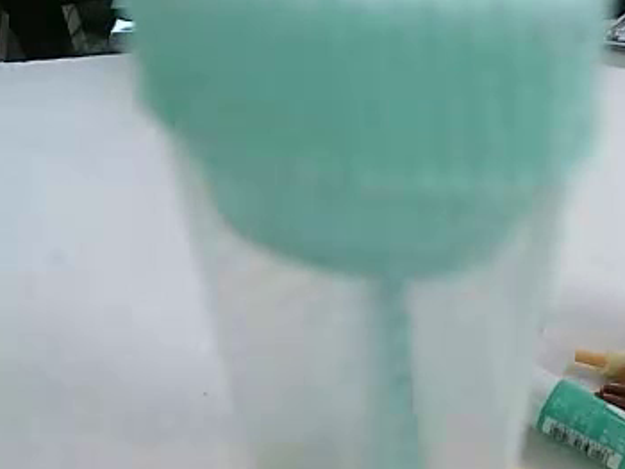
**whats closer to the camera pixel (77, 227) or pixel (170, 391)**
Pixel (170, 391)

**whats closer to the camera pixel (547, 352) or pixel (624, 122)**
Pixel (547, 352)

**whats closer to the camera pixel (4, 150) or pixel (109, 393)**
Pixel (109, 393)

**Let me know whether pixel (63, 393) is farther from the camera than 20cm. Answer yes or no.**
Yes

**Distance of pixel (170, 391) relative to pixel (63, 393)? (in centimeters)**
3.8cm

